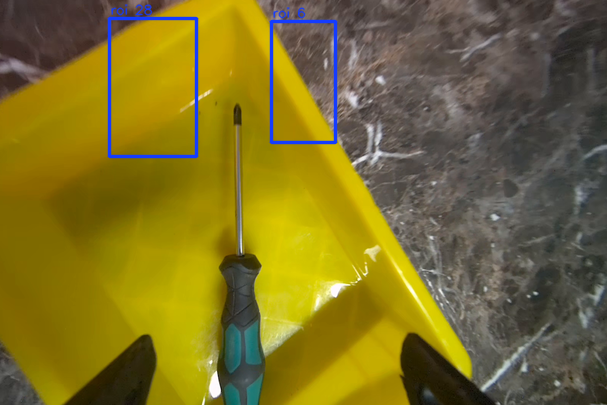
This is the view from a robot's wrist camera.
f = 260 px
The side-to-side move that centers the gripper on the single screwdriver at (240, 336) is 2.5 cm to the left.
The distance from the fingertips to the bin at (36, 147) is 14.5 cm.
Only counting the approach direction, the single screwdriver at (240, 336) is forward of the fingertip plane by 4.5 cm.
